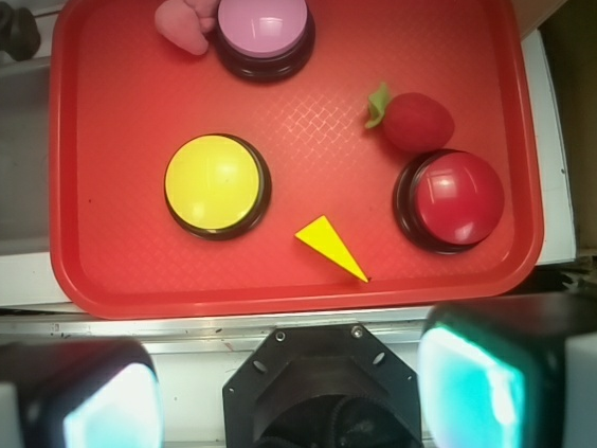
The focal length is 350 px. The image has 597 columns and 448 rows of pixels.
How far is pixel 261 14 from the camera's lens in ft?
0.852

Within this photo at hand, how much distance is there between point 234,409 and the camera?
26.1cm

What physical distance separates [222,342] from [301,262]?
0.091 meters

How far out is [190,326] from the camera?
276 mm

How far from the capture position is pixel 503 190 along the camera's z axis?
269 mm

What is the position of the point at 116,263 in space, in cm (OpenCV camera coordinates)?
(-15.0, 3.2, 28.1)

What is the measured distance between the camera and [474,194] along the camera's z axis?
26.0 cm

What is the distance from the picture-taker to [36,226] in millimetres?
284

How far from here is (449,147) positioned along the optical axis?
29.6cm

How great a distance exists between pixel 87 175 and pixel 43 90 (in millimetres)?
95

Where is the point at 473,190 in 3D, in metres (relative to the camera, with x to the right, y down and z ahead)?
(0.131, -0.026, 0.260)

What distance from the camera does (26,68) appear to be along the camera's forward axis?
296 millimetres

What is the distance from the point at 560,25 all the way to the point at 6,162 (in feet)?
1.686

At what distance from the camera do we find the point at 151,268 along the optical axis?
28.3 cm

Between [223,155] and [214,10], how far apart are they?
4.71 inches

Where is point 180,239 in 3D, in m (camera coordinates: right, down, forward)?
(-0.097, 0.013, 0.285)

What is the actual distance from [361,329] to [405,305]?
0.044 m

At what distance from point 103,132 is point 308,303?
0.223m
